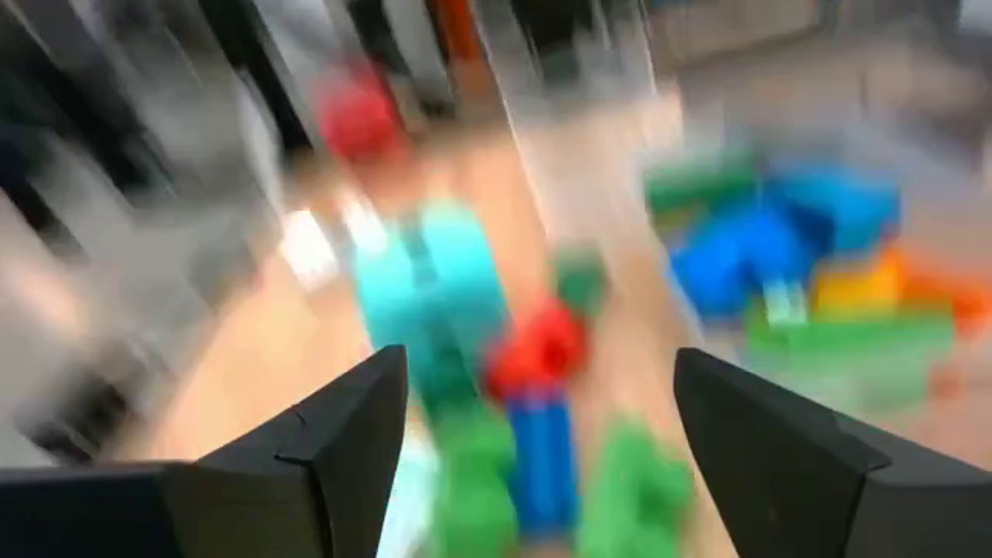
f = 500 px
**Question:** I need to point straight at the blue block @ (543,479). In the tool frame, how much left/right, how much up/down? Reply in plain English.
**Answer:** Go 0.8 cm right and 9.5 cm down.

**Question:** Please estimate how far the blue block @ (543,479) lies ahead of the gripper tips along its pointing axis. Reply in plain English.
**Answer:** Estimated 7.3 cm.

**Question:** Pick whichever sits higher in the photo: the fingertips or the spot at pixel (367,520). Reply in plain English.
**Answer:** In the photo, the fingertips appear higher than the spot at pixel (367,520).

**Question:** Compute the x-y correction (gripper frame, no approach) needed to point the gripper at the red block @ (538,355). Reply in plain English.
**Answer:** Move the gripper 1.0 cm right and 7.3 cm down.

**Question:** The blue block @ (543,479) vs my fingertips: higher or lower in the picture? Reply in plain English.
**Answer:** The blue block @ (543,479) is lower in the picture.

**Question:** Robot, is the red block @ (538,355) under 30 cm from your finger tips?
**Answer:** Yes

